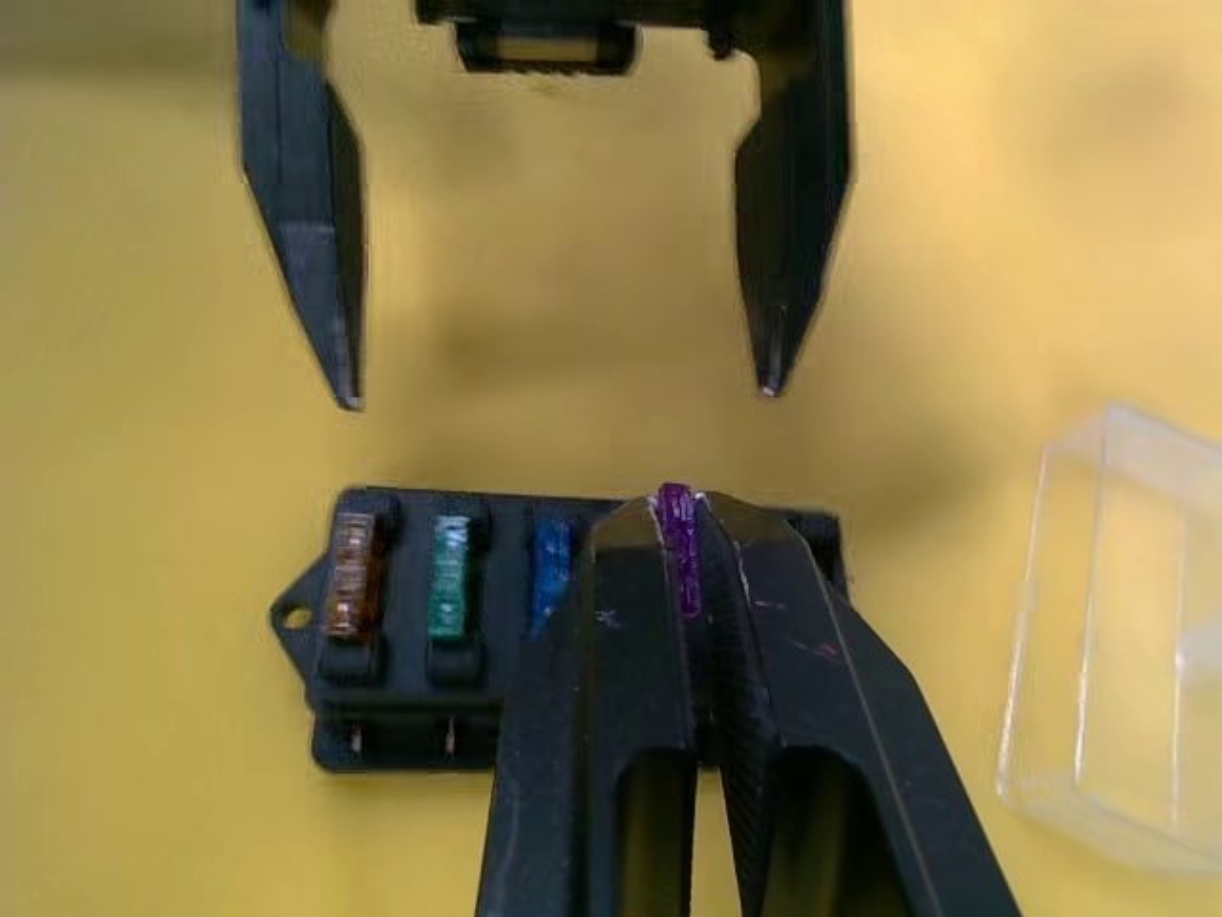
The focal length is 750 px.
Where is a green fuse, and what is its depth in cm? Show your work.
Location: (451, 533)
Edges: (447, 639), (450, 517)
Span in pixels = sqrt((450 - 447)^2 + (639 - 517)^2) = 122 px
Physical span: about 2.0 cm
Distance = focal length * physical span / span in pixels = 750 * 2.0 / 122 = 12.3 cm
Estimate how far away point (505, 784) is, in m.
0.059
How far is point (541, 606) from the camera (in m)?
0.125
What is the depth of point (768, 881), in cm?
6.5
